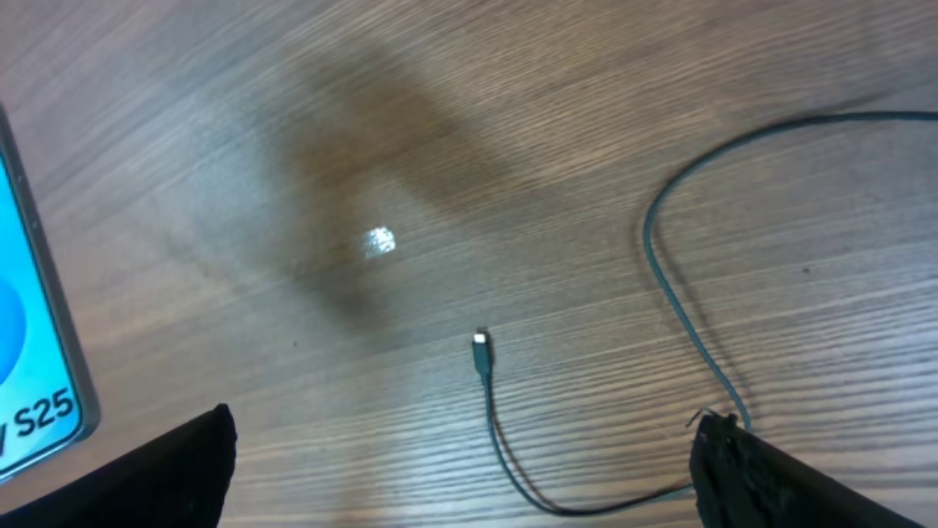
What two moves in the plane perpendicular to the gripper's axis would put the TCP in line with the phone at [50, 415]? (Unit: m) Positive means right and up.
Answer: [-0.133, -0.037]
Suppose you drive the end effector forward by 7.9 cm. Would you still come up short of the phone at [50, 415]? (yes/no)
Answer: no
